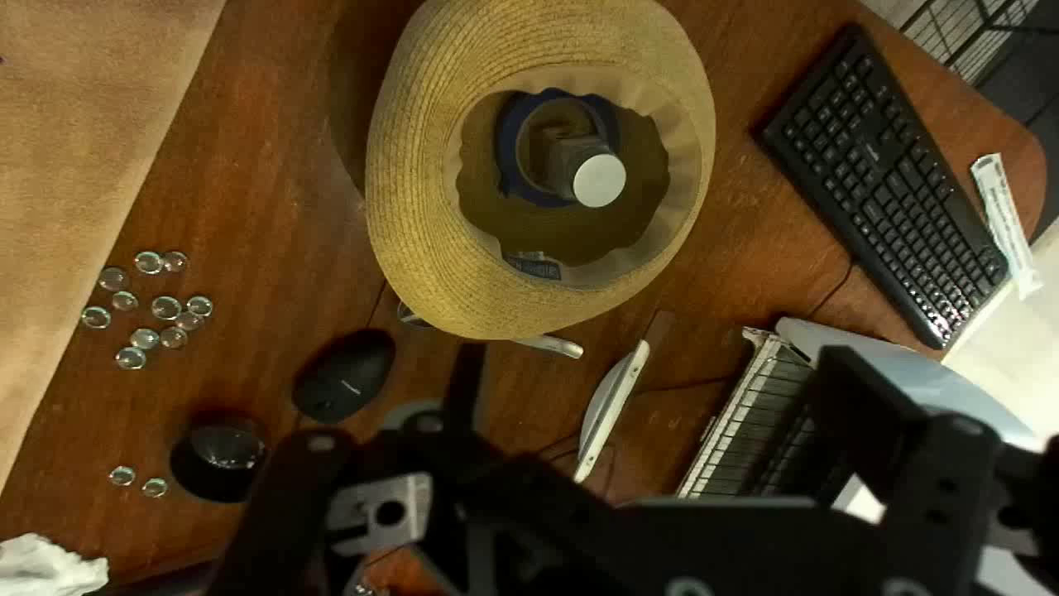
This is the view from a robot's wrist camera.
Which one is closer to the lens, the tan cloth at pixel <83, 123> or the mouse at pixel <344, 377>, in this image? the tan cloth
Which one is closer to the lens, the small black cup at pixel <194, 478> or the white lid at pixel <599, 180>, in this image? the white lid
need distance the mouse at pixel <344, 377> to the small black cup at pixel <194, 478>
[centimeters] around 17.0cm
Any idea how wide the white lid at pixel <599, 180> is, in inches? around 1.6in
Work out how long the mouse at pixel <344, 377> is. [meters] around 0.108m
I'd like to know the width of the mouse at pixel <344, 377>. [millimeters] around 68mm
